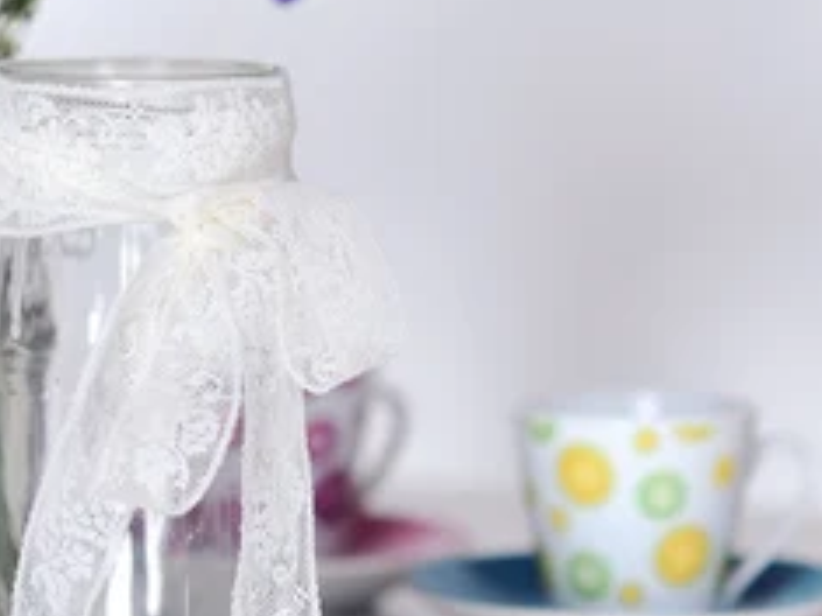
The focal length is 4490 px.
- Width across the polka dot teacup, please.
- about 73 mm
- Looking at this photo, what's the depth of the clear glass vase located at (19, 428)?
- about 1048 mm
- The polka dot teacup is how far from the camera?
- about 1178 mm
